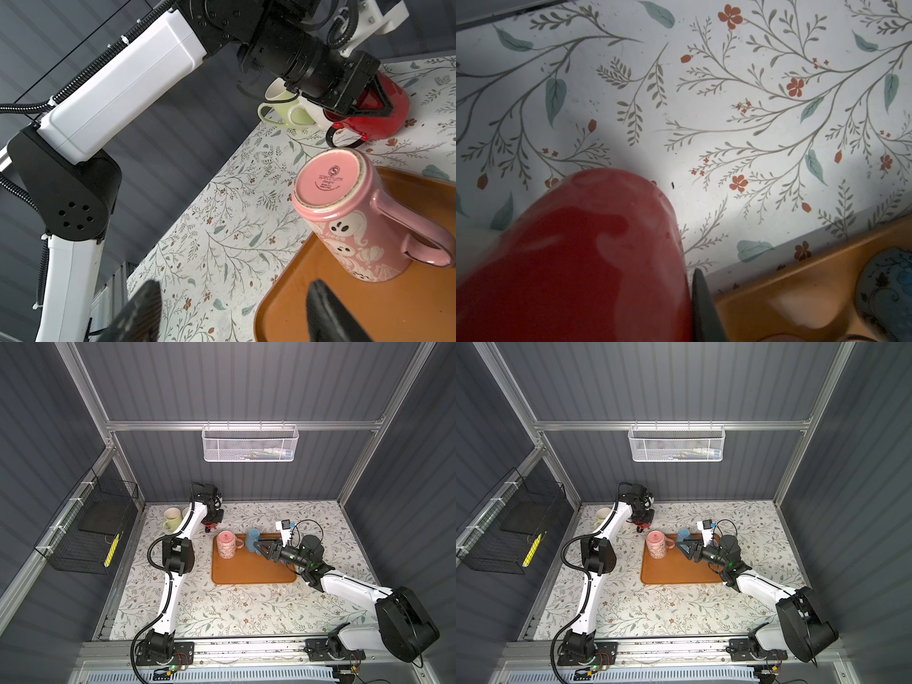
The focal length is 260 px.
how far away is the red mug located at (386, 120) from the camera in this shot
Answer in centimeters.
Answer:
Close to 36.5cm.
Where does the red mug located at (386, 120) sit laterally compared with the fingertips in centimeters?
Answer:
It comes to 22.0cm right.
